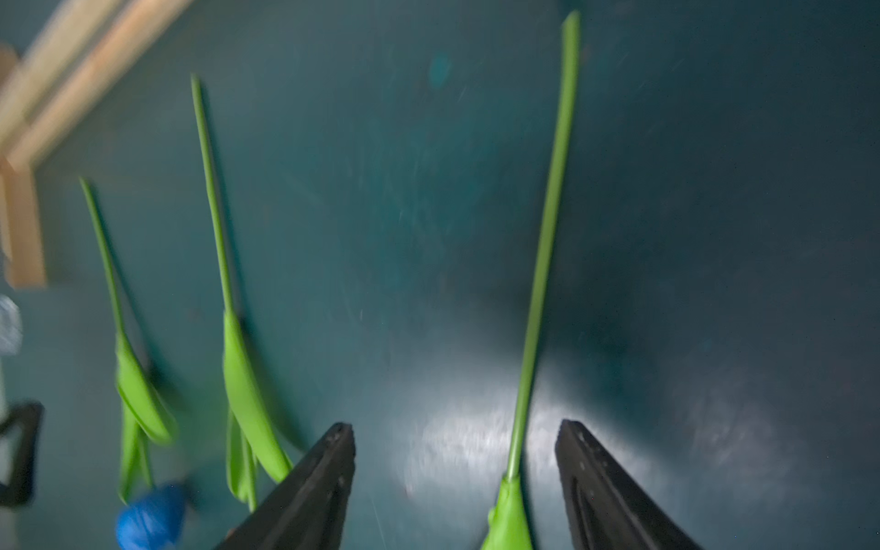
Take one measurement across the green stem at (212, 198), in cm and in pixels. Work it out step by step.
Real size ≈ 17.0 cm
Endpoints: (194, 75), (230, 311)
Size in the image = √((230 − 194)² + (311 − 75)²) = 239 px
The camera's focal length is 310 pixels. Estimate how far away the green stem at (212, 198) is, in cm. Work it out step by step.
Distance = focal length × real size / size in the image = 310 × 17.0 / 239 = 22.1 cm
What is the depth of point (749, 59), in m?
0.103
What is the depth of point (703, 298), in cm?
10.9
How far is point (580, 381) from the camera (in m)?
0.126
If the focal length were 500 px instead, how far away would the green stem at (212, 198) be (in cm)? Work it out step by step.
Distance = focal length × real size / size in the image = 500 × 17.0 / 239 = 35.6 cm
